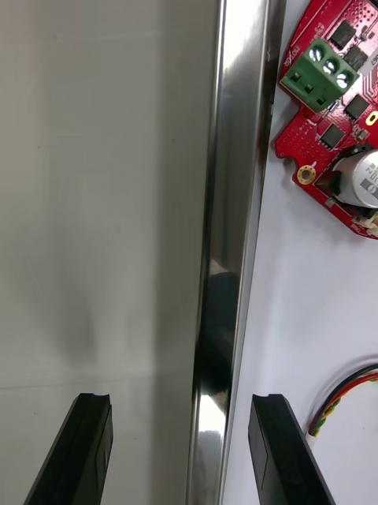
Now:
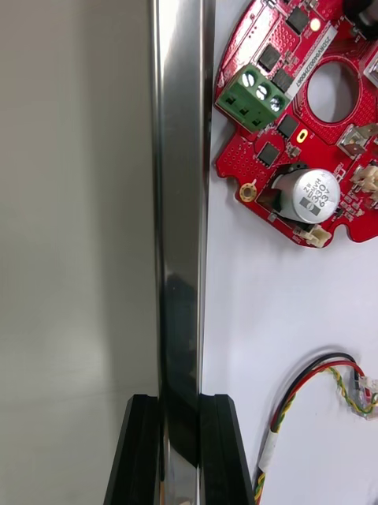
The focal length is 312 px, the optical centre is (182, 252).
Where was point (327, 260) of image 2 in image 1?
out of view
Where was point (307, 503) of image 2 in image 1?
out of view
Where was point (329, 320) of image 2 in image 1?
out of view
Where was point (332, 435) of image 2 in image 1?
out of view
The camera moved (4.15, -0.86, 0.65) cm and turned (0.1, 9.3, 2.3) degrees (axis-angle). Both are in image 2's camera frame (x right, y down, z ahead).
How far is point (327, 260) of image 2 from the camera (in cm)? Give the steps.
In image 1: out of view, so can't triangulate
Estimated depth ~ 13.6 cm
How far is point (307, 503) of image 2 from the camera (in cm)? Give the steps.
In image 1: out of view, so can't triangulate
Estimated depth ~ 18.9 cm
